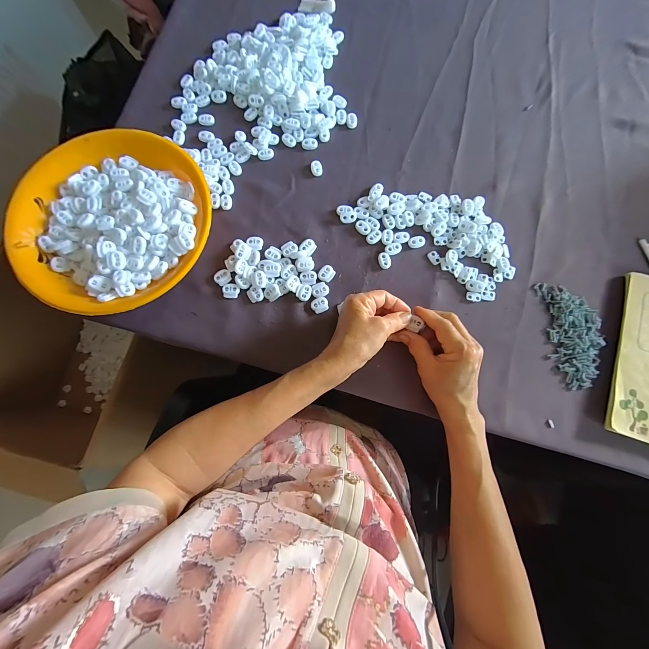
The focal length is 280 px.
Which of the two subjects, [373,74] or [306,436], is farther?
[373,74]

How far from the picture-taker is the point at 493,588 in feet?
0.867

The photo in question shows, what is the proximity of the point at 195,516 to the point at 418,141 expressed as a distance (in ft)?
1.694

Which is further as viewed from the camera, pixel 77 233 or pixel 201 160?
pixel 201 160

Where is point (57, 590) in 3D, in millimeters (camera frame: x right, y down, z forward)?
(-143, 142, 150)

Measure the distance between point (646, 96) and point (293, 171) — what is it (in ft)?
1.827

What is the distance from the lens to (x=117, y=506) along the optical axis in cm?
21.0

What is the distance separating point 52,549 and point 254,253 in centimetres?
31.7

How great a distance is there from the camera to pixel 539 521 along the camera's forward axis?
26.15 inches

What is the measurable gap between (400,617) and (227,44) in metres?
0.717

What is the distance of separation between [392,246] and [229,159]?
26.4 centimetres

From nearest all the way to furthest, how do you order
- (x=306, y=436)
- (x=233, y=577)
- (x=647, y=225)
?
1. (x=233, y=577)
2. (x=306, y=436)
3. (x=647, y=225)

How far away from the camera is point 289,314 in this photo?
14.31 inches

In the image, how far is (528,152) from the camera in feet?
1.362

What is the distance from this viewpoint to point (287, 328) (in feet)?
1.182

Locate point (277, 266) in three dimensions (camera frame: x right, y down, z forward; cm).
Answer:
(-6.1, -7.6, 36.8)

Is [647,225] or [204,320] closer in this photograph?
[204,320]

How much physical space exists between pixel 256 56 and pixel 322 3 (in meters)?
0.155

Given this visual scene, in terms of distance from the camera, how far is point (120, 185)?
0.367 m

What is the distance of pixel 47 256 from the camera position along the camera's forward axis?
1.178ft

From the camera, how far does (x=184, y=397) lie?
38.2cm

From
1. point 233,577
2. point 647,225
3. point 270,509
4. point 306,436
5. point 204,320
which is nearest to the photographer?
point 233,577

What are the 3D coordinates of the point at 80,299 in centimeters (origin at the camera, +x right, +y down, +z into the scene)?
(-28.7, -2.9, 33.2)
